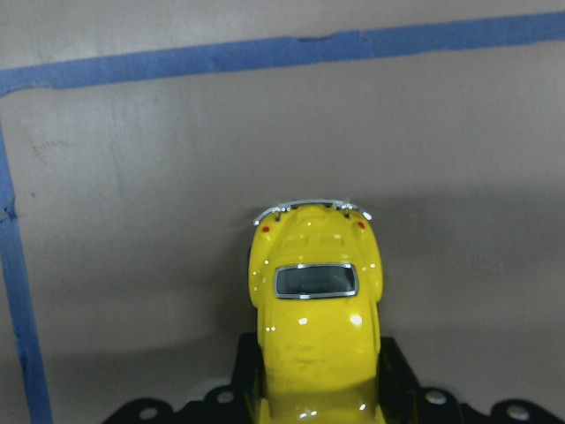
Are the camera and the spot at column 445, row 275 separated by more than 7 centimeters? Yep
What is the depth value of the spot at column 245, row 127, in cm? Its depth is about 15.4 centimeters.
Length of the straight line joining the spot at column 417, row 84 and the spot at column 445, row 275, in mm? It's about 72 millimeters.
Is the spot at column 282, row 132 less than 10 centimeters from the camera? Nope
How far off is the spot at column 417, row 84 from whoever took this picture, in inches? I'd say 5.8 inches.
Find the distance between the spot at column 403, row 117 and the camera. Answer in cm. About 14.9 centimeters.
